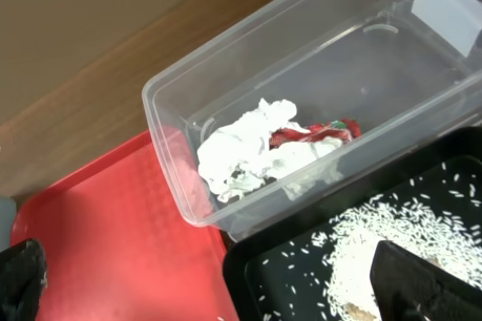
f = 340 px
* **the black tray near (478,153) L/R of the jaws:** Right
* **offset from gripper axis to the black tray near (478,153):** 9.7 inches to the right, then 3.0 inches down
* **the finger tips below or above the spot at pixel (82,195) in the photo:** Below
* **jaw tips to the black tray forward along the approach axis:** 8.0 inches
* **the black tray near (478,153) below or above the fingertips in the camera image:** Above
